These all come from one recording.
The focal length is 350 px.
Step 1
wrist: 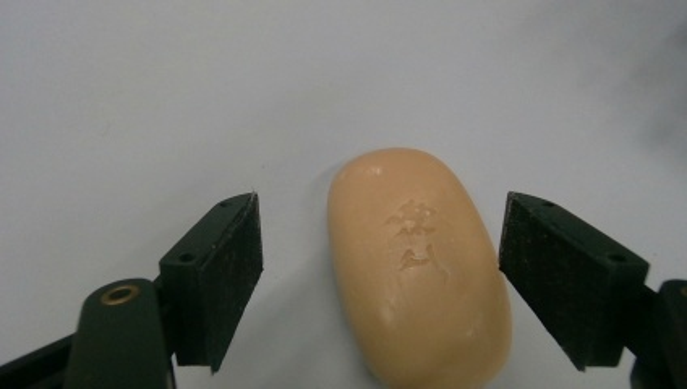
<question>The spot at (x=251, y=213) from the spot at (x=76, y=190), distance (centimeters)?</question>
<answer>Roughly 11.3 cm.</answer>
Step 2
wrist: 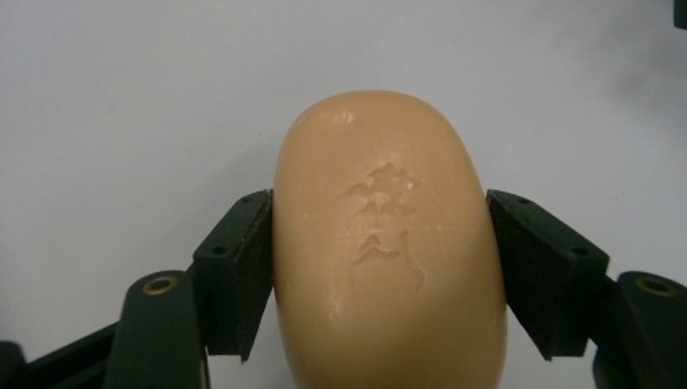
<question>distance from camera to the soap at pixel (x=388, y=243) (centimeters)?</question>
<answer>Roughly 7.5 cm.</answer>
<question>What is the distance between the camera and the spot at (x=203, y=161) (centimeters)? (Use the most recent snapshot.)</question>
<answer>Roughly 16.8 cm.</answer>
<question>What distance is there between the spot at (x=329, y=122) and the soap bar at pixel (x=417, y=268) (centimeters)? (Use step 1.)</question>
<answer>Roughly 9.1 cm.</answer>
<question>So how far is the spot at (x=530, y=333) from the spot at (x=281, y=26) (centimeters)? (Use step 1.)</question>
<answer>Roughly 20.2 cm.</answer>
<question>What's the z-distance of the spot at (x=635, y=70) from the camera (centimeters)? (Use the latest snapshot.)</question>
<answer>Roughly 19.2 cm.</answer>
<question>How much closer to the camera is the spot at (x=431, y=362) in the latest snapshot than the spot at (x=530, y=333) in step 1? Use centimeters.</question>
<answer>6.0 cm.</answer>
